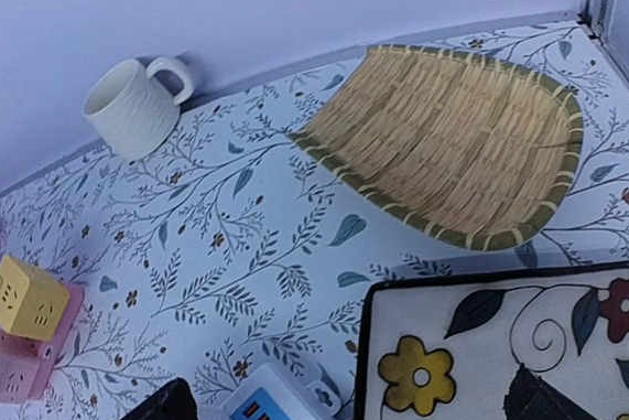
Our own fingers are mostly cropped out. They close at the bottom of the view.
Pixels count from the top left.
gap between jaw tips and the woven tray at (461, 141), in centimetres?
The fingertips are 23.6 centimetres from the woven tray at (461, 141).
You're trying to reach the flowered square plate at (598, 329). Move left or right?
The answer is right.
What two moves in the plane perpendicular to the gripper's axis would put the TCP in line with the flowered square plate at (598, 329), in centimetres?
Aligning the claw with the flowered square plate at (598, 329) in the gripper's own frame takes 15.4 centimetres right and 5.9 centimetres down.
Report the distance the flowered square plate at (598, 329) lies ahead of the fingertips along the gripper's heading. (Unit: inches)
About 3.0 inches, forward only.
